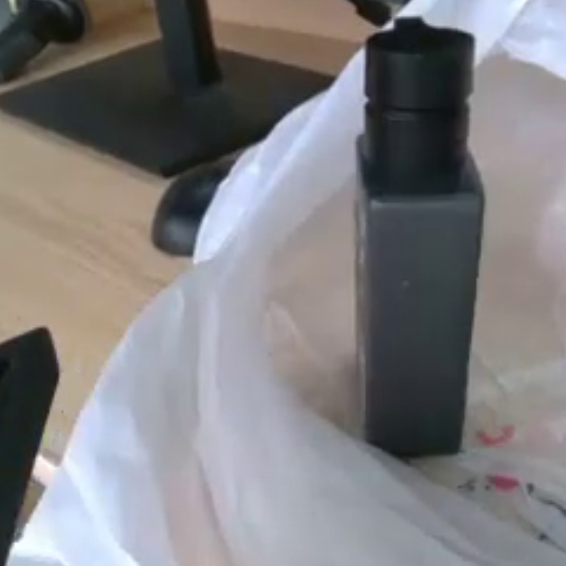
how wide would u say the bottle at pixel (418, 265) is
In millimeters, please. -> 36
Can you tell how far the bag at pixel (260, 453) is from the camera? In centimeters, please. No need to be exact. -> 23
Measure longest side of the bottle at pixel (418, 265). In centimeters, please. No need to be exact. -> 14
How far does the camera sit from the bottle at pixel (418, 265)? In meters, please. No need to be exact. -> 0.23
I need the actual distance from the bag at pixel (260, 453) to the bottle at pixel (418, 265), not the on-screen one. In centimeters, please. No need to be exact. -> 7
